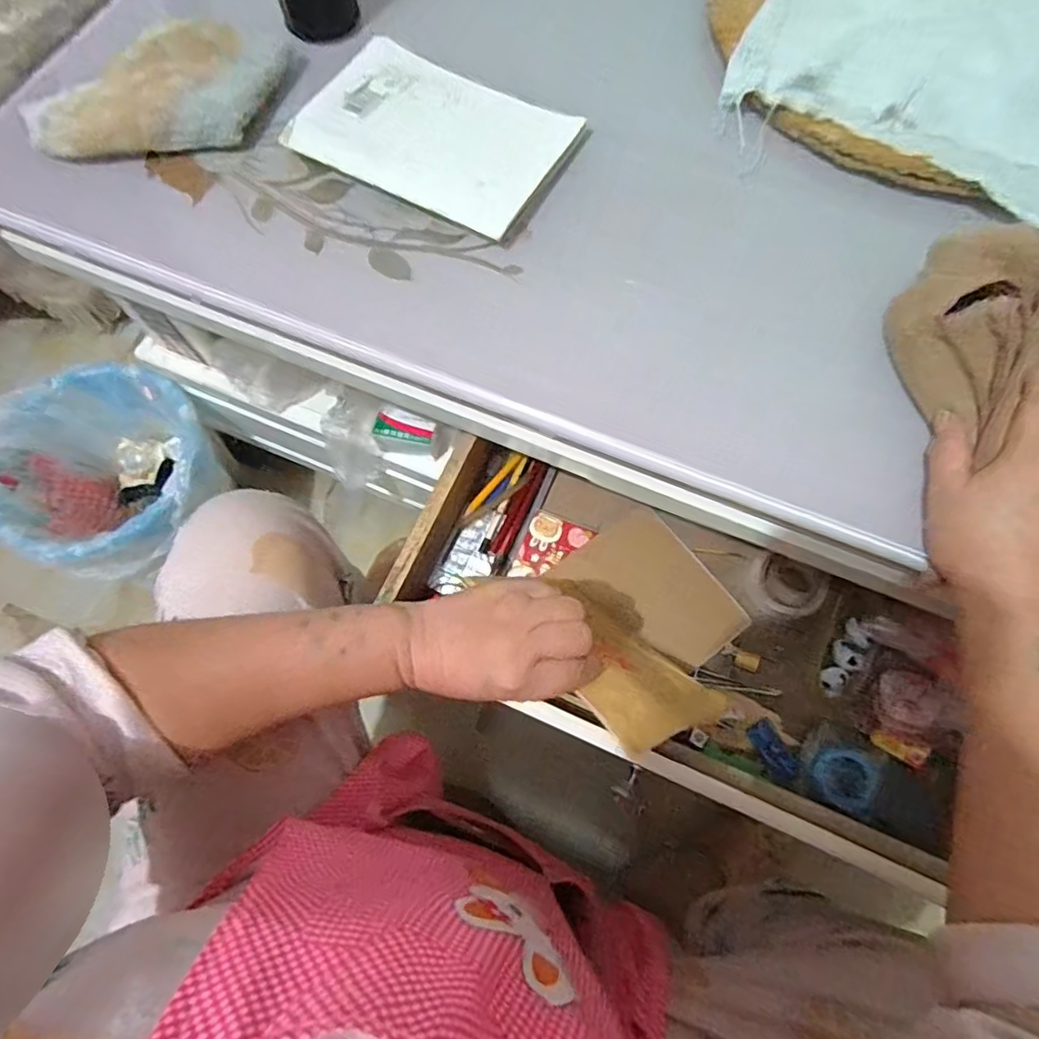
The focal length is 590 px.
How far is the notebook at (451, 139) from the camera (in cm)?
45.3
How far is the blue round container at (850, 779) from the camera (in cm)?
46.6
